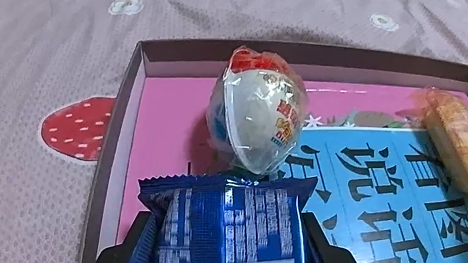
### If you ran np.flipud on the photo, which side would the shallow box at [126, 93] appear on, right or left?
left

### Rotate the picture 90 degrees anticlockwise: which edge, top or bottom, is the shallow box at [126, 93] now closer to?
bottom

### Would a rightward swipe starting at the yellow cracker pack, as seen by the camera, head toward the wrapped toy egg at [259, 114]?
no

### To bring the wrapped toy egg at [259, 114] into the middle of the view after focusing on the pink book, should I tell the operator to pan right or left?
right

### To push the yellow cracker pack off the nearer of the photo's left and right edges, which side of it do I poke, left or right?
left

